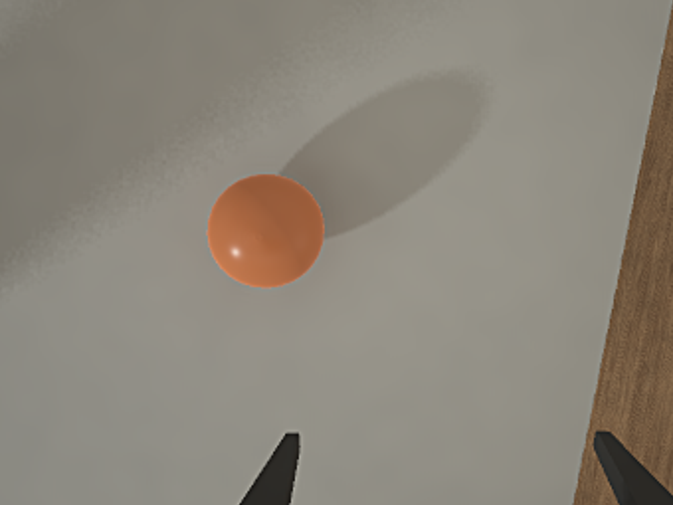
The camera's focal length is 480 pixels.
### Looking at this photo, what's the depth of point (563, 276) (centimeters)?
21.2 cm, roughly.

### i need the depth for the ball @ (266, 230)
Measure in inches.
6.5 in.

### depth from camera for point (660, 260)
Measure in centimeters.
About 86.2 cm.

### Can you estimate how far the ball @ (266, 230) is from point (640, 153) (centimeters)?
Around 16.9 cm, point to point.

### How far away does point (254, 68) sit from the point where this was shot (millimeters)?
Estimated at 197 mm.

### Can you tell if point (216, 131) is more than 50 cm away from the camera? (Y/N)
N

